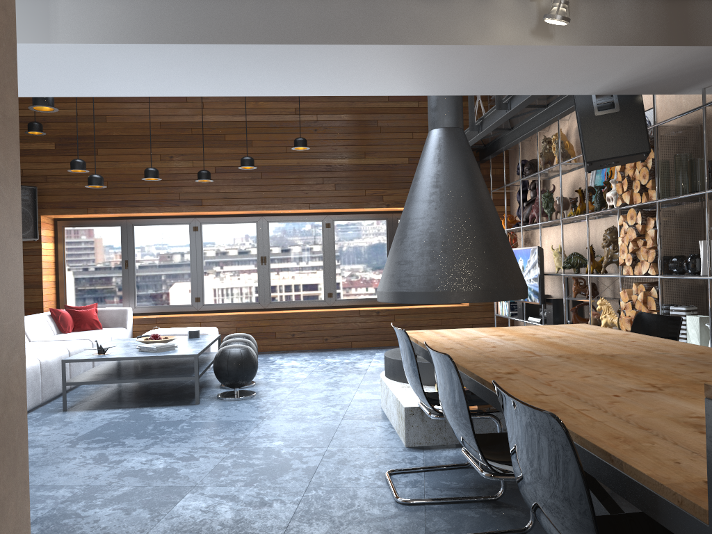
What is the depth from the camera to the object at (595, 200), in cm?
588.7
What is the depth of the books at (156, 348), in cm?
562.0
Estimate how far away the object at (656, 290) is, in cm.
474.6
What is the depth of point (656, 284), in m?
4.860
